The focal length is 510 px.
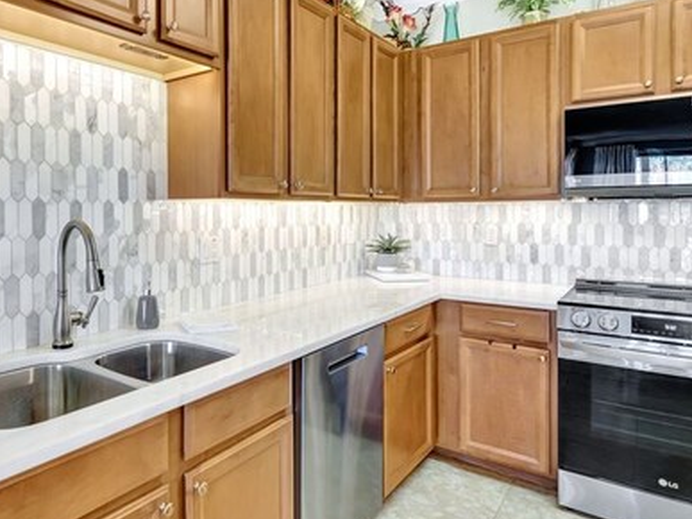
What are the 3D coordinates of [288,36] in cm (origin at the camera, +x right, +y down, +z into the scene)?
(-26, -100, 221)

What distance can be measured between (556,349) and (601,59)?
150 cm

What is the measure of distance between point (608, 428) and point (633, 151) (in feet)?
4.33

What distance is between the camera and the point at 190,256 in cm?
219

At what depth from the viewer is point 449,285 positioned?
320cm

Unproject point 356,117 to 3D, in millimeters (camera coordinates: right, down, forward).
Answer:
(45, -777, 2779)

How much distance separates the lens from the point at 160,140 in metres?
2.00

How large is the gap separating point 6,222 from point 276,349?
3.13 ft

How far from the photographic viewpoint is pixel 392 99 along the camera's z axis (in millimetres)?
3165

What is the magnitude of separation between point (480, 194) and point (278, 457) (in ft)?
6.72

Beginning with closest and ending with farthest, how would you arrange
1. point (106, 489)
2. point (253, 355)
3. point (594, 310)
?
point (106, 489), point (253, 355), point (594, 310)

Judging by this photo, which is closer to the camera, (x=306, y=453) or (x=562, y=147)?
(x=306, y=453)

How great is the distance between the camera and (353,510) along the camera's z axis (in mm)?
2133

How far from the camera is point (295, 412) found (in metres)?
1.79

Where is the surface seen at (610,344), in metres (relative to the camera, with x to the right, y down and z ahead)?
(1.15, 0.37, 2.51)

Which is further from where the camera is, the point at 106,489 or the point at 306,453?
the point at 306,453

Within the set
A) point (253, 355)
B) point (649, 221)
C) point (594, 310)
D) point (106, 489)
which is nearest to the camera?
point (106, 489)

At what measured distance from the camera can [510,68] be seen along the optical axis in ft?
9.93

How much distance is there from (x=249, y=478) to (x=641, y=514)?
6.10ft

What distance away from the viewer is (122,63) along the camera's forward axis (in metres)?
1.77

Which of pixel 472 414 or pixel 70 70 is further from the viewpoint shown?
pixel 472 414

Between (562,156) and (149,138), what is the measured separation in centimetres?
218

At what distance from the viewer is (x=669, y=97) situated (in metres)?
2.67
